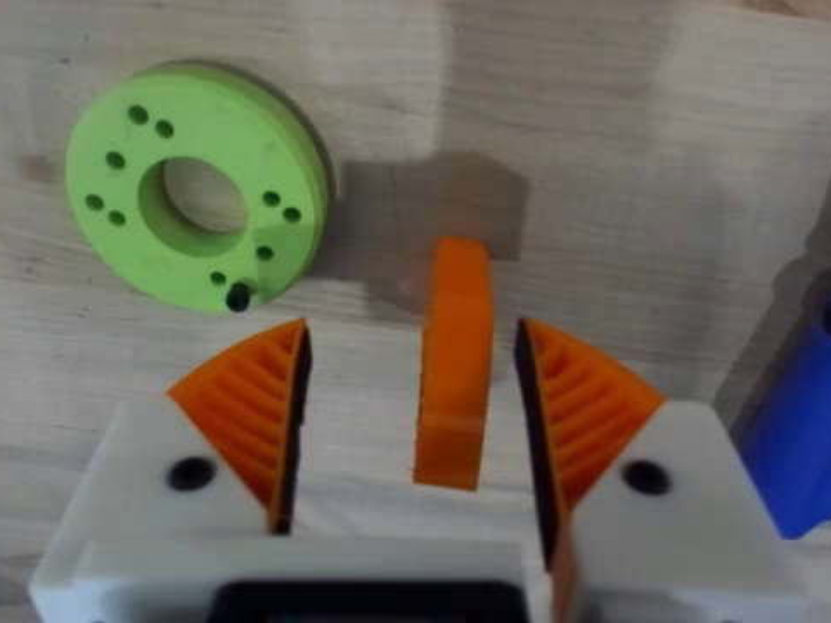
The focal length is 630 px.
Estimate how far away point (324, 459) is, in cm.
30.9
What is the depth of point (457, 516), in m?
0.328
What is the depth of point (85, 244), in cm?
25.1
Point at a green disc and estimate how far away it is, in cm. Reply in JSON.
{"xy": [186, 111], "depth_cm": 20.0}
